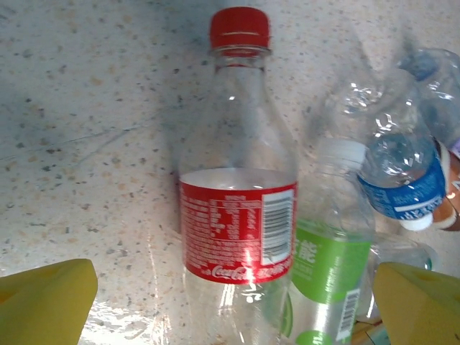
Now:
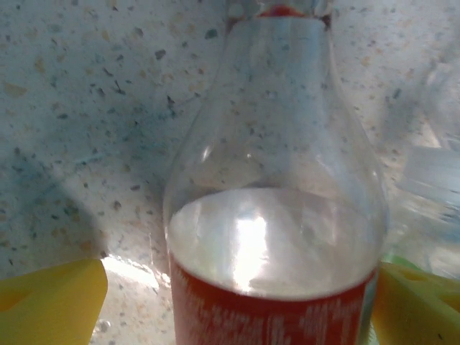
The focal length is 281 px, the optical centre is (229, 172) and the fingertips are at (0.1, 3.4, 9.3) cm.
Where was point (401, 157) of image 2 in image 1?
[314, 150]
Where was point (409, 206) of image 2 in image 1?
[323, 172]
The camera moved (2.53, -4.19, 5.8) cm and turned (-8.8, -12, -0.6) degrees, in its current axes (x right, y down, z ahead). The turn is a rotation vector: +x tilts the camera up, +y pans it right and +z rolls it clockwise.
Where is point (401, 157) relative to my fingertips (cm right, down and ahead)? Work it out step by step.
Same point in image 1: (314, 150)
Lens distortion: small
With the camera's turn undone = (314, 150) rotated by (8.8, 12, 0.6) degrees = (388, 103)
Parallax in y = 103 - 157 = -54 px
Pixels from centre = 103 - 172 = -69 px
Depth = (focal length × move down - pixels from centre × move ahead) / parallax = (281 × (-4.19) - (-69) × 5.8) / (-54) = (-1177.39 - (-400.2)) / (-54) = -777.19 / (-54) = 14.4 cm
Right of the camera = (x - centre x) × depth / focal length = (401 - 229) × 14.4 / 281 = 8.8 cm
Down from the camera = (y - centre y) × depth / focal length = (157 - 172) × 14.4 / 281 = -0.8 cm
From the fingertips = (right, down, depth) - fingertips = (8.8, -0.8, 14.4) - (0.1, 3.4, 9.3) = (8.7, -4.2, 5.1) cm
Is that point where the fingertips would close? no
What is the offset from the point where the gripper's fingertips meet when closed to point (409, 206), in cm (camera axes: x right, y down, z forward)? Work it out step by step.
Same point in image 1: (323, 172)
Lens distortion: small
With the camera's turn undone = (323, 172) rotated by (8.8, 12, 0.6) degrees = (397, 128)
Parallax in y = 128 - 206 = -78 px
Pixels from centre = 128 - 172 = -44 px
Depth = (focal length × move down - pixels from centre × move ahead) / parallax = (281 × (-4.19) - (-44) × 5.8) / (-78) = (-1177.39 - (-255.2)) / (-78) = -922.19 / (-78) = 11.8 cm
Right of the camera = (x - centre x) × depth / focal length = (409 - 229) × 11.8 / 281 = 7.6 cm
Down from the camera = (y - centre y) × depth / focal length = (206 - 172) × 11.8 / 281 = 1.4 cm
From the fingertips = (right, down, depth) - fingertips = (7.6, 1.4, 11.8) - (0.1, 3.4, 9.3) = (7.5, -2.0, 2.5) cm
Is that point where the fingertips would close? no
